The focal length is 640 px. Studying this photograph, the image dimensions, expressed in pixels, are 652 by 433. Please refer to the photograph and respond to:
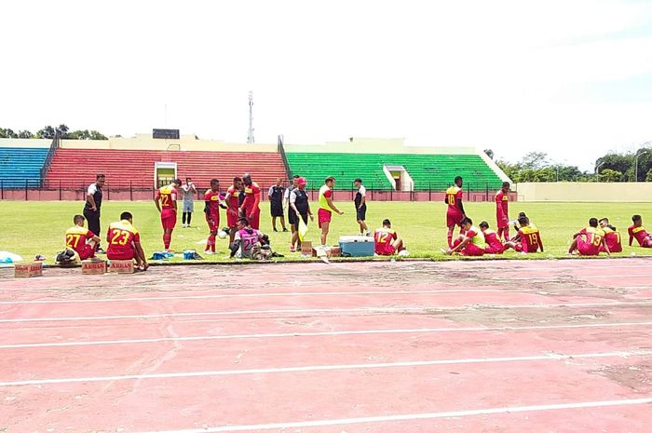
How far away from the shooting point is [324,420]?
179 inches

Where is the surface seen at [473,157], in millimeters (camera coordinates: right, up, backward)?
(16942, 6734, -73875)

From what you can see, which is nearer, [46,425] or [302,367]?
[46,425]

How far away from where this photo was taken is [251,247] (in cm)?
1398

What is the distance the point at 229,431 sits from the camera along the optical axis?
4355 mm

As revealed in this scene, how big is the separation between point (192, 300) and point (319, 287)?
2190 mm

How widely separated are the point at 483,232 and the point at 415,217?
15.0 metres

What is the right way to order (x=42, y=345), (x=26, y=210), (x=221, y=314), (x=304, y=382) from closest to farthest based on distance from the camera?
(x=304, y=382)
(x=42, y=345)
(x=221, y=314)
(x=26, y=210)

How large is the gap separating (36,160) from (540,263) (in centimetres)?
5828

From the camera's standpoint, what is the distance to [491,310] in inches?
339

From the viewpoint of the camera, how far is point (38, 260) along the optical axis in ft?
41.4

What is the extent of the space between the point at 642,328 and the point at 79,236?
9949 millimetres

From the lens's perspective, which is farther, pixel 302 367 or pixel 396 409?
pixel 302 367

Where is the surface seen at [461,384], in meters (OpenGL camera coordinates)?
(1.14, -1.41, -5.41)

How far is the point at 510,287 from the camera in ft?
34.8

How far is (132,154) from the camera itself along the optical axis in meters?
65.2

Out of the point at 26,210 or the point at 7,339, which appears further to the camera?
the point at 26,210

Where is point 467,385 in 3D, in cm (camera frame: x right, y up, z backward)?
(118, -141, -536)

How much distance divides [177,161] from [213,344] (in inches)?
2346

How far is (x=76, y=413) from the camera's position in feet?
15.3

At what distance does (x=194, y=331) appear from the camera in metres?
7.32

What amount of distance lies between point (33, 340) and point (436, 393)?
14.3ft

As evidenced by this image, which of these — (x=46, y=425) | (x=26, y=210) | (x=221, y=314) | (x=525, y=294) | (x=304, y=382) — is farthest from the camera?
(x=26, y=210)
